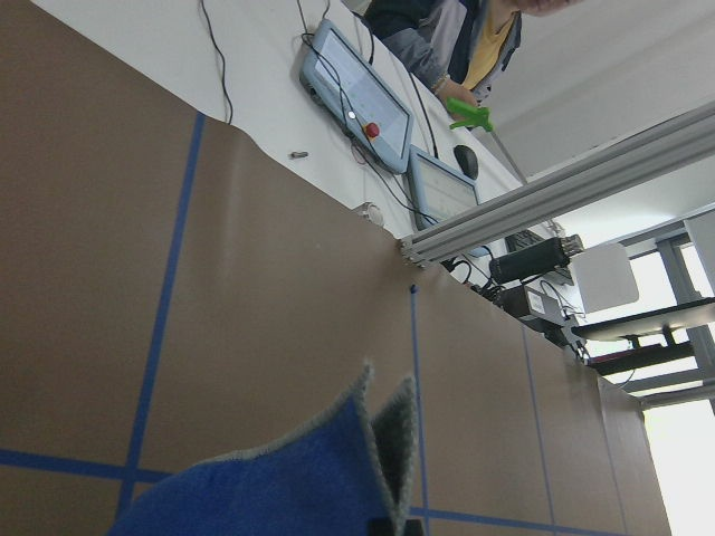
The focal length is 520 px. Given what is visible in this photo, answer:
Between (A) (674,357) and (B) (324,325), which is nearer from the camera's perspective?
(B) (324,325)

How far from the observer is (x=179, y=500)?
130 mm

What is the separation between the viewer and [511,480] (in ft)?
2.844

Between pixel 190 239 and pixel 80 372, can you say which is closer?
pixel 80 372

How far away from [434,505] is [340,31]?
0.941 metres

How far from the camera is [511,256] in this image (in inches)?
52.10

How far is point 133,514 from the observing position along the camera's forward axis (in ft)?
0.460

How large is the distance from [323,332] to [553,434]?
0.666m

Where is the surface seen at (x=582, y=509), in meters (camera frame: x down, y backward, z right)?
(0.483, -1.048, 0.454)

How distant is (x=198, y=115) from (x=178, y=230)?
0.155 m

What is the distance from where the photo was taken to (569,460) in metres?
1.076

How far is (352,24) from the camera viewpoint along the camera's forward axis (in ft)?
4.084

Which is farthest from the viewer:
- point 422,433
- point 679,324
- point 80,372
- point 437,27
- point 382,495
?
point 437,27

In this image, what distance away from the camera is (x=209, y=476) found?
5.15 inches

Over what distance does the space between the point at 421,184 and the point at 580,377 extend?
0.637m

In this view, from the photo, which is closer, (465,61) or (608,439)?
(608,439)

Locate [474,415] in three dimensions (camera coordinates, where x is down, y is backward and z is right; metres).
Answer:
(0.235, -0.843, 0.188)

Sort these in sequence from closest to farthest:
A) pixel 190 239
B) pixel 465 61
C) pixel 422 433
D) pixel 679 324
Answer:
1. pixel 190 239
2. pixel 422 433
3. pixel 679 324
4. pixel 465 61

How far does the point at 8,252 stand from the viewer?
39.4 cm

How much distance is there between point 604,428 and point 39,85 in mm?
1376

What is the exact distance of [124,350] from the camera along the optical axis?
439mm

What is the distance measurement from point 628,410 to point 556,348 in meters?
0.498

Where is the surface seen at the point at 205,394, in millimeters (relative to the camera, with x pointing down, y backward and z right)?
(115, -483, -142)
